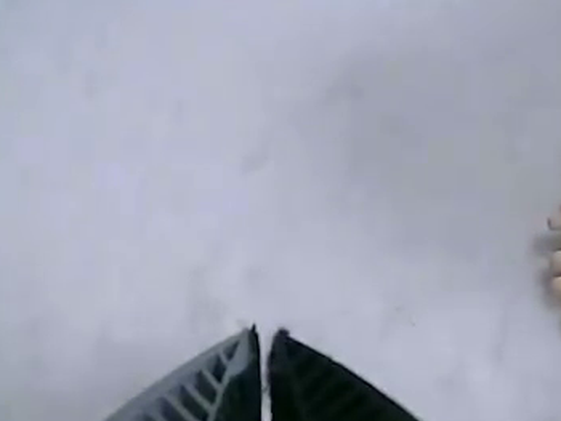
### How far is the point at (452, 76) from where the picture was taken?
22.3cm

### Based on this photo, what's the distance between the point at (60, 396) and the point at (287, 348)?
10.1cm

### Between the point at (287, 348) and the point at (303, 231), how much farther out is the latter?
8.1cm

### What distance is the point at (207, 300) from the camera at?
20.6cm

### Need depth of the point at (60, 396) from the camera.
20.3cm

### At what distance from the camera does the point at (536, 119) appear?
20.9cm

